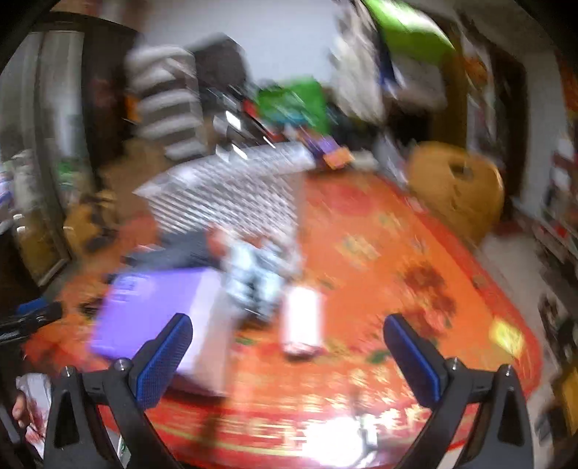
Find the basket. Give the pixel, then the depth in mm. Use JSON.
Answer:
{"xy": [231, 195], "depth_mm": 326}

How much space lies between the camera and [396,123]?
84.9 centimetres

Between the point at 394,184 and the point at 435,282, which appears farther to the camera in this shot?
the point at 394,184

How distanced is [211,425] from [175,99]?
2.800 ft

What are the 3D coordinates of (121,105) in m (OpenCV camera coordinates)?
(-1.033, -0.832, 0.948)

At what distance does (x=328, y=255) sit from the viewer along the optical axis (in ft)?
1.04

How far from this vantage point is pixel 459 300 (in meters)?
0.20

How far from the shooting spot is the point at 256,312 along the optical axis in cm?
20.7

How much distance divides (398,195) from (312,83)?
936mm

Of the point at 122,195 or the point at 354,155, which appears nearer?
the point at 122,195

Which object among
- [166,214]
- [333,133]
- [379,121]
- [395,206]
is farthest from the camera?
[333,133]

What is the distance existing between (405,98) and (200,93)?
39.20 inches

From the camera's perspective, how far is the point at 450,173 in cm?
60.0

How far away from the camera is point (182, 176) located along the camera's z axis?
47.9 centimetres

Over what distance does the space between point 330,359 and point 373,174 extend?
0.61 meters

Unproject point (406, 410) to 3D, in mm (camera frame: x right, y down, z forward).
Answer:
(94, 137, 119)

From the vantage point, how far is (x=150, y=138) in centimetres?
63.8

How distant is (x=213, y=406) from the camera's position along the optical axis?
0.14 m
